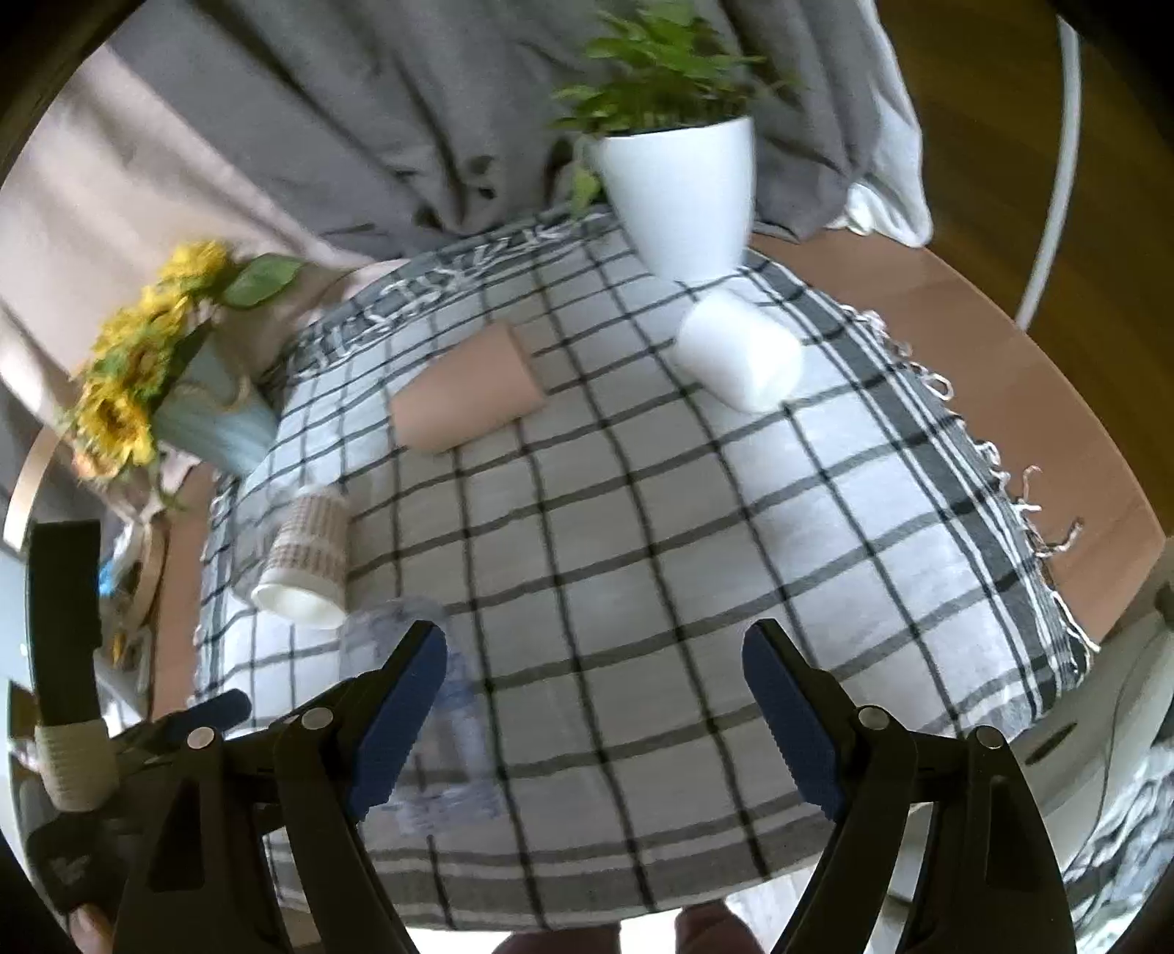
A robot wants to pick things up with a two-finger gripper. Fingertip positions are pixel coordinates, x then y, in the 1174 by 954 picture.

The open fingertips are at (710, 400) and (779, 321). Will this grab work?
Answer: Yes

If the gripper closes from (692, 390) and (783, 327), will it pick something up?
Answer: Yes

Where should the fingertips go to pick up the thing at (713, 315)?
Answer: [[670, 356], [807, 358]]

